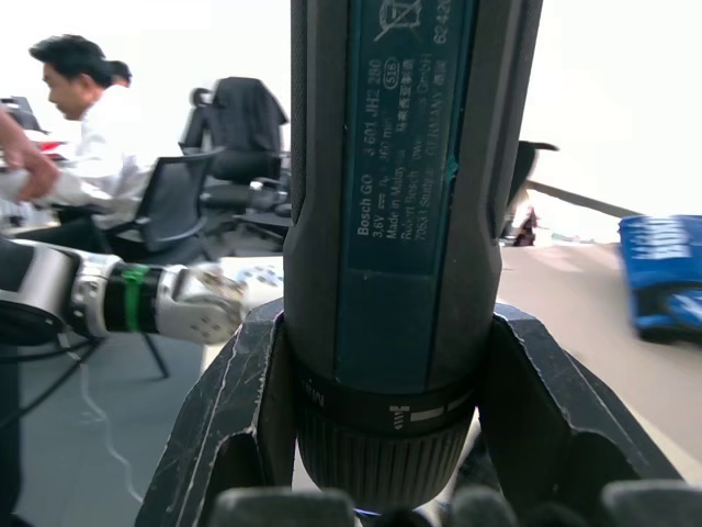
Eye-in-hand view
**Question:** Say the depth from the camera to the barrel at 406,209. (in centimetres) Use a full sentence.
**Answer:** The barrel at 406,209 sits 6.0 cm from the camera.

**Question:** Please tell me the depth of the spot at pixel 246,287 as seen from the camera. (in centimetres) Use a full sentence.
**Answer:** From where the picture was taken, the spot at pixel 246,287 is about 32.9 cm away.

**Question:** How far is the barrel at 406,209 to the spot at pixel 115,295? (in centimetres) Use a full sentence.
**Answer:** The straight-line distance between the barrel at 406,209 and the spot at pixel 115,295 is 28.9 cm.

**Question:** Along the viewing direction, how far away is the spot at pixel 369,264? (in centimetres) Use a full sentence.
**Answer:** The estimated depth of the spot at pixel 369,264 from the camera is 6.2 cm.

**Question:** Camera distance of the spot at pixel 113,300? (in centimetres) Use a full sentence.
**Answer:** In this image, the depth of the spot at pixel 113,300 is roughly 29.1 cm.

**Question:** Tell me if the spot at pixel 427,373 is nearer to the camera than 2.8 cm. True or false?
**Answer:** false

